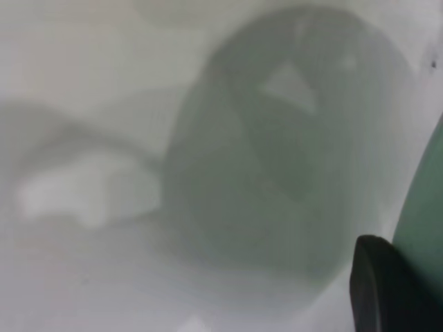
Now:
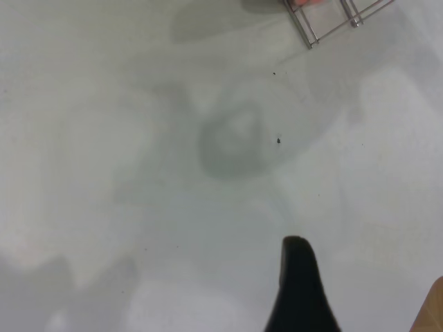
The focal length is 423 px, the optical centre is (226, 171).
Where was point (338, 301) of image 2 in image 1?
out of view
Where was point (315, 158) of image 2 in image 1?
out of view
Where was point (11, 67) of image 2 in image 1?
out of view
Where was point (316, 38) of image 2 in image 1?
out of view
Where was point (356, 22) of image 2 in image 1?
out of view
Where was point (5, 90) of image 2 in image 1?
out of view
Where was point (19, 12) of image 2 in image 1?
out of view
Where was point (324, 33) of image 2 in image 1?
out of view
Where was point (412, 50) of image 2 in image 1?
out of view
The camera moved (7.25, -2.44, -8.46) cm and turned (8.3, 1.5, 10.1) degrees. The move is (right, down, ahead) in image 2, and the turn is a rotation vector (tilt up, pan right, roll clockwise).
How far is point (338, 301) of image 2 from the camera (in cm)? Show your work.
Same point in image 1: out of view, so can't triangulate
Estimated depth ≈ 39.4 cm
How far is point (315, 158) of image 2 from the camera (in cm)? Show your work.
Same point in image 1: out of view, so can't triangulate
Estimated depth ≈ 41.2 cm
